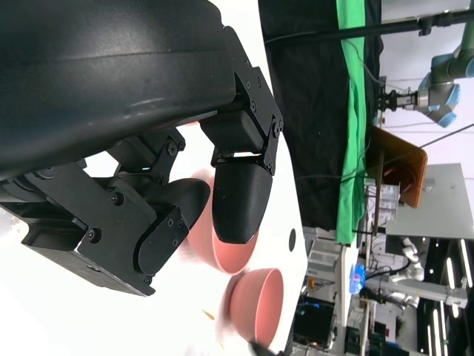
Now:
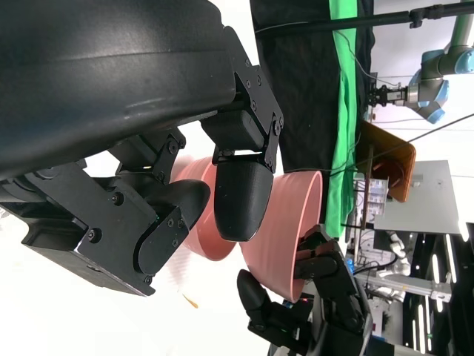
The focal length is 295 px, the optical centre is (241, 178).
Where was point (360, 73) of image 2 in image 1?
[369, 79]
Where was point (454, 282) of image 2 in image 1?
[470, 286]
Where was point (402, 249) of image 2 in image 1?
[415, 254]
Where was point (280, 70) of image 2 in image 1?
[289, 79]
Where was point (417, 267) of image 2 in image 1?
[431, 271]
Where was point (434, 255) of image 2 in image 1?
[448, 259]
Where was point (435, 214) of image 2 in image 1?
[449, 219]
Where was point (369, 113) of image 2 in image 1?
[379, 117]
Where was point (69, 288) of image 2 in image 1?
[95, 304]
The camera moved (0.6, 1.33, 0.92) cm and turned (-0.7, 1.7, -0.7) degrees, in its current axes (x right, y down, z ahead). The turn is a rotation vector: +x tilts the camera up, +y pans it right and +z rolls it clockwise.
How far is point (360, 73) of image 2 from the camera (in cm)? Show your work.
In image 1: (369, 79)
Lens distortion: small
Without the rotation = (369, 79) rotated by (0.7, -1.7, 0.7) degrees = (360, 78)
Parallax in y = 78 − 73 = 5 px, too small to triangulate
Depth by eye ≈ 109.2 cm
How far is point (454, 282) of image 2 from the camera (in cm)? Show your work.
In image 1: (470, 286)
Lens distortion: small
Without the rotation = (470, 286) rotated by (0.7, -1.7, 0.7) degrees = (454, 282)
Parallax in x = 454 − 454 = 0 px, too small to triangulate
Depth by eye ≈ 351.7 cm
